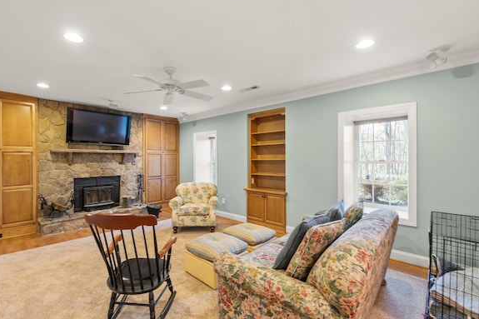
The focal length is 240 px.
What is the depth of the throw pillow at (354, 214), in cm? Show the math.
Edges: (362, 202), (344, 230)
Actual size ≈ 32.2 cm
Size in pixels = √((362 - 344)² + (230 - 202)²) = 33 px
Distance = focal length × actual size / size in pixels = 240 × 32.2 / 33 = 234.2 cm
